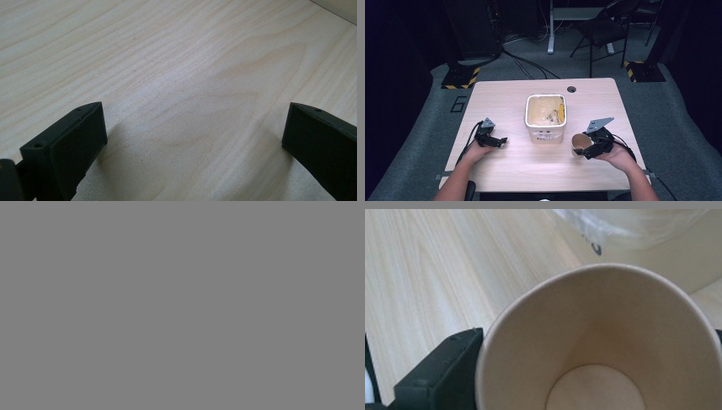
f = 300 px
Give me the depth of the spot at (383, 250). 30.8 centimetres
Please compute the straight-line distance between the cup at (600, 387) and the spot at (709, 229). 10.9 centimetres
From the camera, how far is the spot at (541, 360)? 12.0 centimetres
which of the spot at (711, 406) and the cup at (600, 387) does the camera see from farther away the cup at (600, 387)
